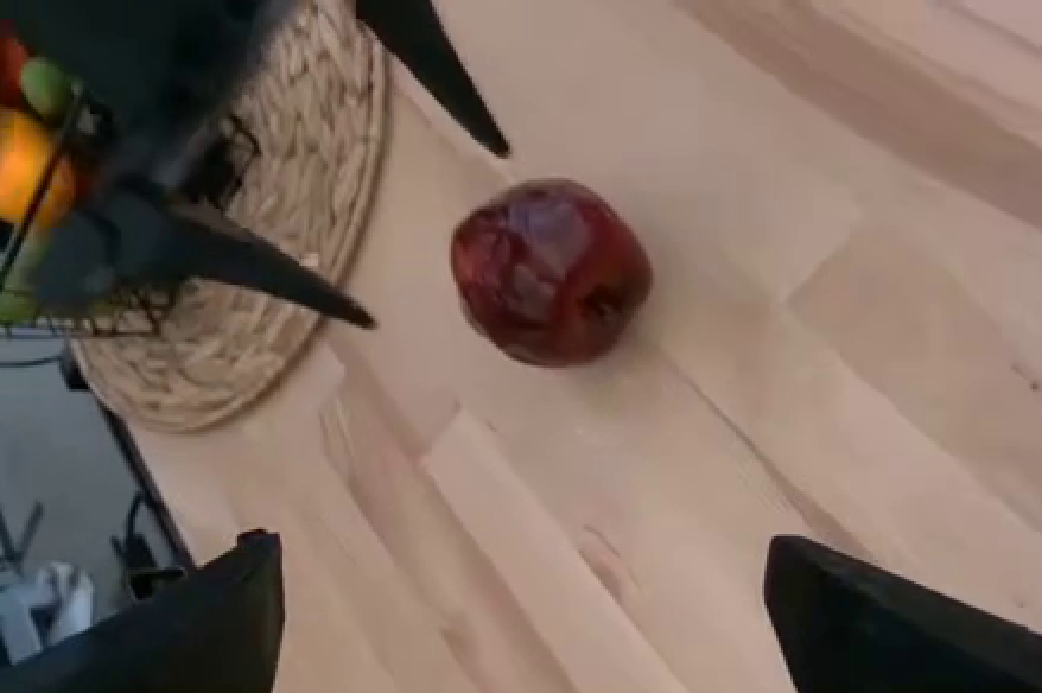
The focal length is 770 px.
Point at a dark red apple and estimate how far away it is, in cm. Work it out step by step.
Position in the image: (547, 257)
Opposite edges: (499, 195), (601, 355)
Size in pixels = √((601 - 499)² + (355 - 195)²) = 190 px
Physical size ≈ 7.7 cm
Depth = focal length × physical size / size in pixels = 770 × 7.7 / 190 = 31.2 cm
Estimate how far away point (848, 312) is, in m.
0.295
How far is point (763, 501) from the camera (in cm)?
31.1
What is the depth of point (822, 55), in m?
0.305
